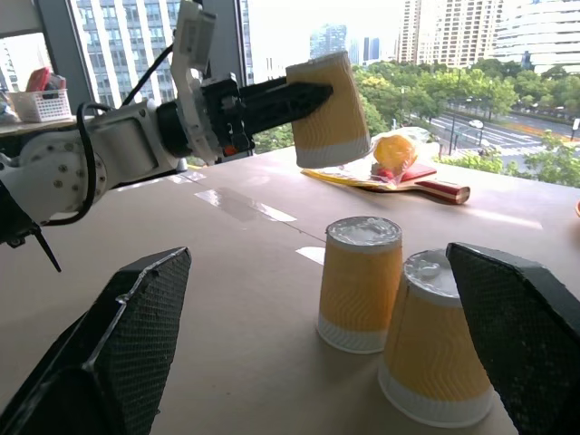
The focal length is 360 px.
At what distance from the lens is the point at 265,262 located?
16.04 inches

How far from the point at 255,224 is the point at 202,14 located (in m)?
0.30

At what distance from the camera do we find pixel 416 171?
63.7 centimetres

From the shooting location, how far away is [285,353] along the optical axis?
280mm

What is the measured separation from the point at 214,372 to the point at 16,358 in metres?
0.16

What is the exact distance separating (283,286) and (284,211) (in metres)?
0.19

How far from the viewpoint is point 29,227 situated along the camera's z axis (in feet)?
0.88

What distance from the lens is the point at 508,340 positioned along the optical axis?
7.3 cm

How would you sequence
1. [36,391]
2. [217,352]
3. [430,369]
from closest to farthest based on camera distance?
[36,391] → [430,369] → [217,352]

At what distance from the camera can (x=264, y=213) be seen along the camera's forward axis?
537 millimetres

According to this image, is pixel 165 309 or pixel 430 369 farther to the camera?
pixel 430 369

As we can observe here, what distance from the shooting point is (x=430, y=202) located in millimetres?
545

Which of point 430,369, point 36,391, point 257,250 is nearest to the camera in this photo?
point 36,391

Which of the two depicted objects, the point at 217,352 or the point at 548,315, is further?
the point at 217,352

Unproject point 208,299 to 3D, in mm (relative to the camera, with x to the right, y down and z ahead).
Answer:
(-71, 78, 350)

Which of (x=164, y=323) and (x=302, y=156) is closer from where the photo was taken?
(x=164, y=323)

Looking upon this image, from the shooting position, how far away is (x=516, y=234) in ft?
1.44

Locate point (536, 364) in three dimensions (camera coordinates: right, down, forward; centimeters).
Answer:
(4.6, 2.7, 6.6)

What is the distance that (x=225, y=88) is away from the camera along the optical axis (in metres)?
0.27

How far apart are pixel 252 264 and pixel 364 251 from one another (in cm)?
17.8

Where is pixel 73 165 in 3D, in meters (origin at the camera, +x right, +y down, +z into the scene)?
(-0.156, -0.039, 0.270)

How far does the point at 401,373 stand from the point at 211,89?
235mm

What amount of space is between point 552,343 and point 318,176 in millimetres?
633
